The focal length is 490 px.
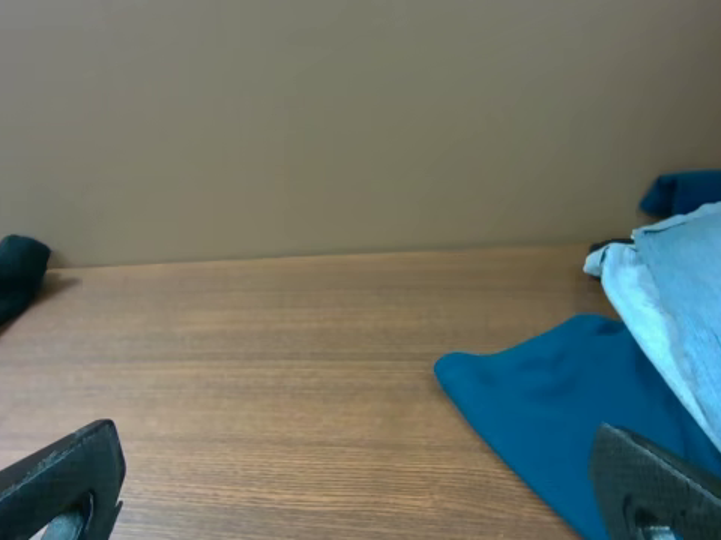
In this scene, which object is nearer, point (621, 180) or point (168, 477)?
point (168, 477)

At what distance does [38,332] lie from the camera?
21.41 inches

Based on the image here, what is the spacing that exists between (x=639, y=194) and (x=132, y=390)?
0.581 metres

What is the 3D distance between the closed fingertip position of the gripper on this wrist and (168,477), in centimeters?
29.3

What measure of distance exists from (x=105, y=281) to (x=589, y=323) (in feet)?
1.927

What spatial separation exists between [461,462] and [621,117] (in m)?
0.423

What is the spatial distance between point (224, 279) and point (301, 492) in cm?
35.5

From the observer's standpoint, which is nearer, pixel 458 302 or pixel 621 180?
pixel 458 302

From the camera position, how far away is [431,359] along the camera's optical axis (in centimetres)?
41.8

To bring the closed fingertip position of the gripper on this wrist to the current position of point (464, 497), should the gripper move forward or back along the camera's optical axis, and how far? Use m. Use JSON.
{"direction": "forward", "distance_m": 0.198}

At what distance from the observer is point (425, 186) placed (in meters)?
0.592

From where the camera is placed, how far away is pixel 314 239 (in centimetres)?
64.4

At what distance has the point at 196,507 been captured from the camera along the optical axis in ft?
1.015

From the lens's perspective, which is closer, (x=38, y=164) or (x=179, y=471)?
(x=179, y=471)

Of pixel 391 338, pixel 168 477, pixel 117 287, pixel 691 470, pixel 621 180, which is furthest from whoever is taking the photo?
pixel 117 287

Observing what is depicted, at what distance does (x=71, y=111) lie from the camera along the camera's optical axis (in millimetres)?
594

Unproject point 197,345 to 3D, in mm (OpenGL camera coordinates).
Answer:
(-161, -75, -482)

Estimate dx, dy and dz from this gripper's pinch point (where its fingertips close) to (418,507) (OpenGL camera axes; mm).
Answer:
(34, -108, -196)

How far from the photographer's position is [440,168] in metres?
0.578

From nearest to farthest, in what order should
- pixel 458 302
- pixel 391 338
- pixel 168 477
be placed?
pixel 168 477
pixel 391 338
pixel 458 302

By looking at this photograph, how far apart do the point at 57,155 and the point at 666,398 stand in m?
0.703

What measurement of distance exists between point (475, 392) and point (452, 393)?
17 millimetres

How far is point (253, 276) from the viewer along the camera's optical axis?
0.612m

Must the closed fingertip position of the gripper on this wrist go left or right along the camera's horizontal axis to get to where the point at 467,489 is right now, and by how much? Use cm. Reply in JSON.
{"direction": "right", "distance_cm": 6.5}

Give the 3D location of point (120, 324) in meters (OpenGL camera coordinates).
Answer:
(-0.264, -0.060, -0.539)

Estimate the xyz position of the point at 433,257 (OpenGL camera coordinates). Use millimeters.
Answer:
(90, 16, -602)

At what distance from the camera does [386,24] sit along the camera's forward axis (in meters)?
0.507
